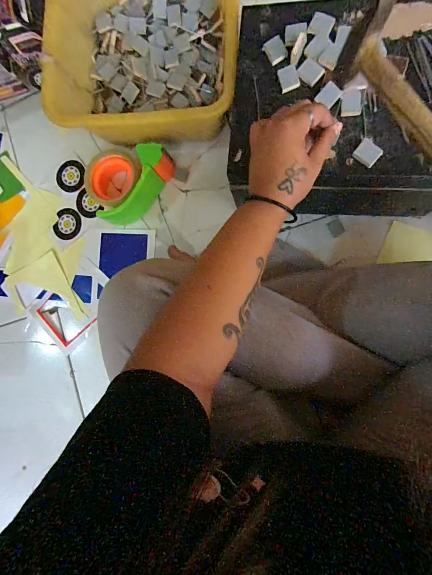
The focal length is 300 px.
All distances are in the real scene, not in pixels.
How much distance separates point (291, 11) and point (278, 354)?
40.0cm

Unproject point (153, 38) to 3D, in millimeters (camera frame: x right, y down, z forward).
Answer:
(-94, -375, 484)

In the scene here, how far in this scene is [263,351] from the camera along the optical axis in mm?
365

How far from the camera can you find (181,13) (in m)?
0.484

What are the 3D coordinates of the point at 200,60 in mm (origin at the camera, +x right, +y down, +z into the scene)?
(-22, -340, 479)

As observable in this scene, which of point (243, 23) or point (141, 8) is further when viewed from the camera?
point (141, 8)

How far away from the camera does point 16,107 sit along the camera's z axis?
584 mm

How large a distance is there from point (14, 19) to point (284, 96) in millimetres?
412

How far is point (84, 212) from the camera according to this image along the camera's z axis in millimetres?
557

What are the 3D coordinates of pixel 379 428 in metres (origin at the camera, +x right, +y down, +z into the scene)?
(0.182, 0.159, 0.323)

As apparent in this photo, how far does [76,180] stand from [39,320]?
0.884 ft

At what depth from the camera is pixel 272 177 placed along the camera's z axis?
0.305m

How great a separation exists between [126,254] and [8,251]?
239 mm

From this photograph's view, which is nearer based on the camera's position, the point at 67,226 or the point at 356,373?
the point at 356,373

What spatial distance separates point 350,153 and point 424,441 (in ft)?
1.042

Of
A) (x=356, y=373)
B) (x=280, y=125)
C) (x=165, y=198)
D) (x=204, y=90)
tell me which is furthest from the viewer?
(x=165, y=198)

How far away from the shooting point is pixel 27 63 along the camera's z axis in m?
0.517

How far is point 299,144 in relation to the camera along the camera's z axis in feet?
0.966

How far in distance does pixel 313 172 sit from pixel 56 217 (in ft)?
1.526

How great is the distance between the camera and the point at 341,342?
363mm

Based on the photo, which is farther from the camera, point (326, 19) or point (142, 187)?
point (142, 187)

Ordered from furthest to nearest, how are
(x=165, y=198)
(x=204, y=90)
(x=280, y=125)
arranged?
(x=165, y=198) → (x=204, y=90) → (x=280, y=125)

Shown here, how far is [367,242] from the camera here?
461mm
